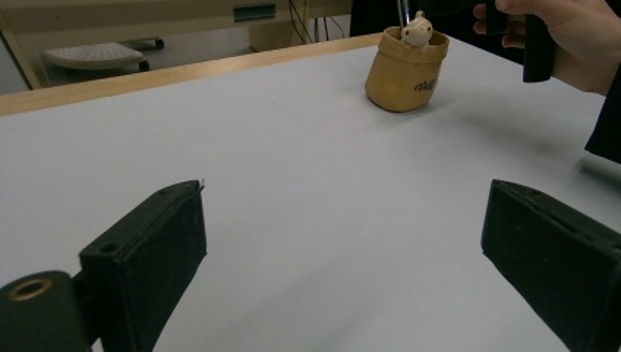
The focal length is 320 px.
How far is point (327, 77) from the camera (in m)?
0.43
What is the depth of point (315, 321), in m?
0.18
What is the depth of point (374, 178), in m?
0.28
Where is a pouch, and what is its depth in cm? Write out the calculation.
Location: (403, 72)
Opposite edges: (374, 58), (436, 79)
Size in the image = √((436 - 374)² + (79 - 58)²) = 65 px
Actual size ≈ 7.5 cm
Distance from the camera = focal length · actual size / size in the image = 320 · 7.5 / 65 = 36.9 cm
